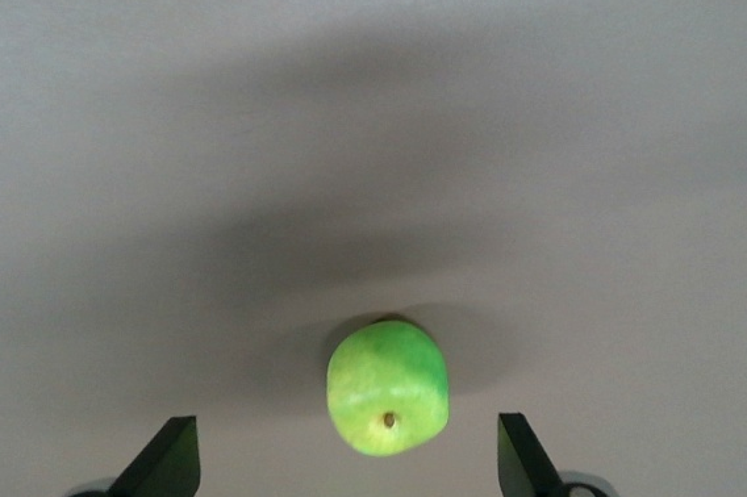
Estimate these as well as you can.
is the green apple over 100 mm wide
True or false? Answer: False.
